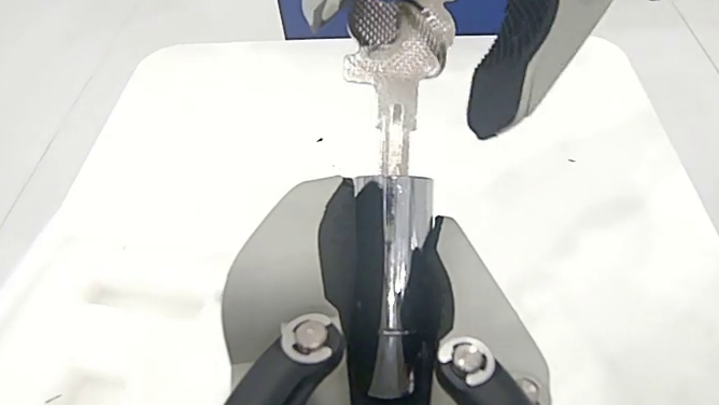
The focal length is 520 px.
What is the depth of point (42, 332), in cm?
36.3
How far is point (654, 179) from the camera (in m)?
0.48
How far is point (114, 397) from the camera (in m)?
0.33
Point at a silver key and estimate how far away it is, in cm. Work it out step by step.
Pixel: (404, 39)
Opposite edges: (345, 66), (435, 75)
Apparent size = sqrt((435 - 345)^2 + (75 - 66)^2) = 90 px
Actual size: about 2.0 cm
Depth = focal length * actual size / apparent size = 520 * 2.0 / 90 = 11.6 cm
